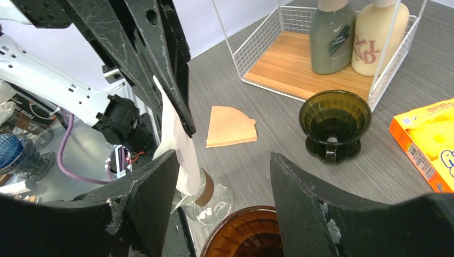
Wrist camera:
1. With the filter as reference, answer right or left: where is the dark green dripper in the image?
right
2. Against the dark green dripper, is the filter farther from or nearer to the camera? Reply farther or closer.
closer
